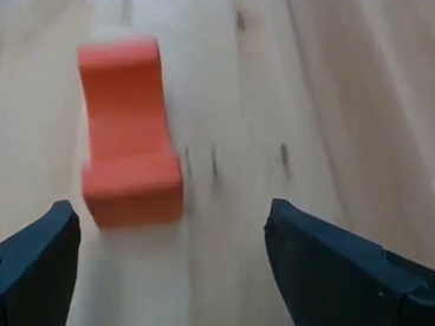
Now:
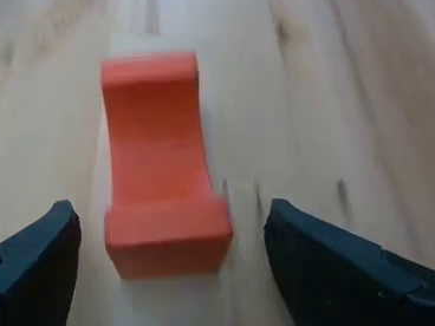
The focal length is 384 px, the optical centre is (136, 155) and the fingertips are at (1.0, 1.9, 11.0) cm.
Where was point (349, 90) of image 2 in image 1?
[295, 69]
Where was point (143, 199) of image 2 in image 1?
[114, 156]
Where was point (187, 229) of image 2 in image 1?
[149, 181]
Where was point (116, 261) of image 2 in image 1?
[93, 212]
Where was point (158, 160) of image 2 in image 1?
[128, 129]
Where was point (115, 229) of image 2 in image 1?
[91, 183]
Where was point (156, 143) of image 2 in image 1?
[126, 115]
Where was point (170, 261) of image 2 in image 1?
[139, 211]
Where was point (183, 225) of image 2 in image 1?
[146, 178]
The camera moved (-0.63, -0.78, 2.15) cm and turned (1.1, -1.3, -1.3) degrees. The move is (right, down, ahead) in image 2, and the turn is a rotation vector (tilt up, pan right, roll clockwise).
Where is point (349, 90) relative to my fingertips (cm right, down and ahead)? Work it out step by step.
Match in image 1: (295, 69)
Lens distortion: small
Without the rotation = (295, 69) rotated by (-1.1, 1.3, 1.3) degrees = (306, 80)
Disparity in x = 306 - 349 = -43 px
Pixels from centre = 306 - 136 = 170 px
Depth = (focal length * move right - pixels from centre * move ahead) / disparity = (384 * (-0.63) - 170 * 2.15) / (-43) = (-241.92 - 365.5) / (-43) = -607.42 / (-43) = 14.1 cm
Right of the camera = (x - centre x) * depth / focal length = (349 - 136) * 14.1 / 384 = 7.8 cm
Down from the camera = (y - centre y) * depth / focal length = (90 - 155) * 14.1 / 384 = -2.4 cm
From the fingertips = (right, down, depth) - fingertips = (7.8, -2.4, 14.1) - (1.0, 1.9, 11.0) = (6.8, -4.3, 3.1) cm
Between the fingers? no
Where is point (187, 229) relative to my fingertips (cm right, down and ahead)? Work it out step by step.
Match in image 1: (149, 181)
Lens distortion: small
Without the rotation = (149, 181) rotated by (-1.1, 1.3, 1.3) degrees = (157, 189)
Disparity in y = 189 - 229 = -40 px
Pixels from centre = 189 - 155 = 34 px
Depth = (focal length * move down - pixels from centre * move ahead) / disparity = (384 * (-0.78) - 34 * 2.15) / (-40) = (-299.52 - 73.1) / (-40) = -372.62 / (-40) = 9.3 cm
Right of the camera = (x - centre x) * depth / focal length = (187 - 136) * 9.3 / 384 = 1.2 cm
Down from the camera = (y - centre y) * depth / focal length = (229 - 155) * 9.3 / 384 = 1.8 cm
From the fingertips = (right, down, depth) - fingertips = (1.2, 1.8, 9.3) - (1.0, 1.9, 11.0) = (0.2, -0.1, -1.7) cm
Between the fingers? yes
